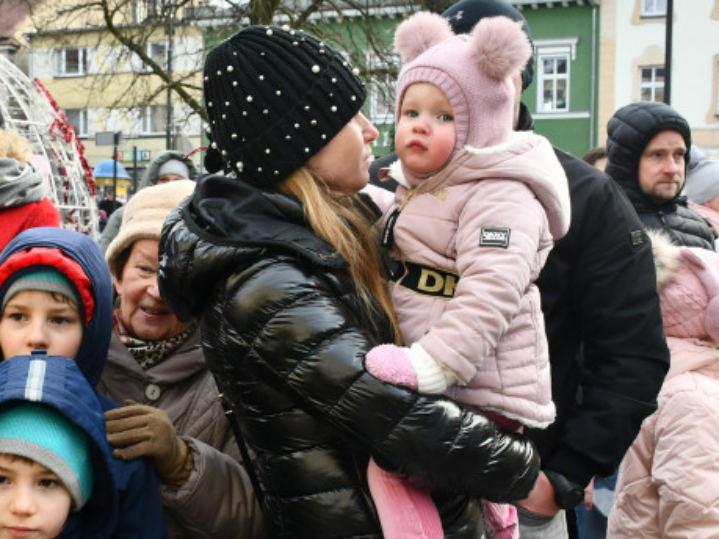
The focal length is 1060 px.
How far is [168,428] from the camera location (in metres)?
2.18

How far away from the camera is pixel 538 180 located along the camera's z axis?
2.22 m

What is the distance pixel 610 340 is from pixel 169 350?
1.11m

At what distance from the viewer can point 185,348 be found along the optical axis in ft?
8.97

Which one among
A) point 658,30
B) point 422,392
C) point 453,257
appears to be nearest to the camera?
point 422,392

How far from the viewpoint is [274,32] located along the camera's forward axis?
2.10m

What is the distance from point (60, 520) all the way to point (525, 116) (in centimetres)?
163

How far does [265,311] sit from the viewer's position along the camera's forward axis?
1856 millimetres

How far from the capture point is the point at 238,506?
7.36 feet

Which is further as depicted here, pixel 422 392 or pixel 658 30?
pixel 658 30

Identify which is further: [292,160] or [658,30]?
[658,30]

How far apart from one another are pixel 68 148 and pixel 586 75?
32994 millimetres

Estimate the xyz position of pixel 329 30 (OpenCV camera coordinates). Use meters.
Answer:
(-0.53, -4.18, 18.61)

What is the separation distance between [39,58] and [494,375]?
41274mm

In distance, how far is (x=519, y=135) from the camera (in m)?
2.35

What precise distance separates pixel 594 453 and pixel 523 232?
25.6 inches

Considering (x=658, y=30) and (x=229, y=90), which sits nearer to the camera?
(x=229, y=90)

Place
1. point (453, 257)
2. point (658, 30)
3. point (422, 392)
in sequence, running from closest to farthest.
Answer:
point (422, 392) < point (453, 257) < point (658, 30)

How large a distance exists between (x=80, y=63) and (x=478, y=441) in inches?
1605

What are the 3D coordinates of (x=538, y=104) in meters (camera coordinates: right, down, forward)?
(6.47, -6.03, 39.31)

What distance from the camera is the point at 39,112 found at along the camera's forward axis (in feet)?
26.2

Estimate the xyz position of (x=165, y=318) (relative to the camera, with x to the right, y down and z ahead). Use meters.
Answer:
(-0.52, 0.13, 2.82)

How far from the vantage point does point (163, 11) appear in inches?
732
